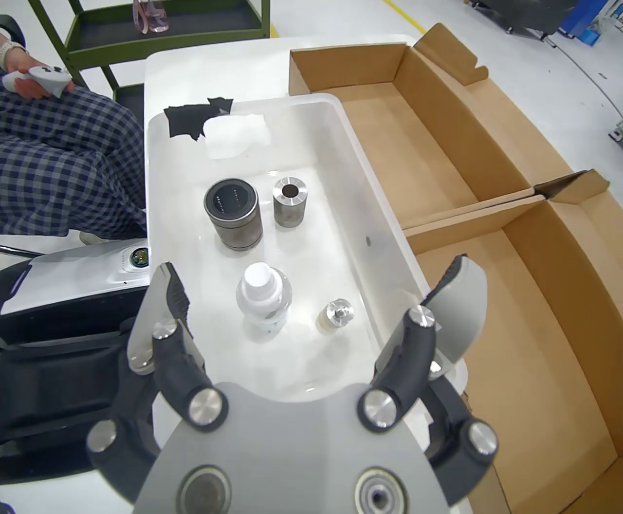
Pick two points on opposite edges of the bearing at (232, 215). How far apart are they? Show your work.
True span ≈ 4.6 cm
Edge pixels: (213, 225), (258, 203)
Span in the image = √((258 − 213)² + (225 − 203)²) = 50 px
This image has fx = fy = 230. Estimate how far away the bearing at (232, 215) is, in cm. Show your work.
Depth = focal length × true span / span in the image = 230 × 4.6 / 50 = 21.2 cm
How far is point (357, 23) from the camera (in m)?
1.86
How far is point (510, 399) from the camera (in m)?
0.22
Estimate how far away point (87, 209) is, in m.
0.46
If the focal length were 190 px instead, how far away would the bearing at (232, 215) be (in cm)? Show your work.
Depth = focal length × true span / span in the image = 190 × 4.6 / 50 = 17.5 cm
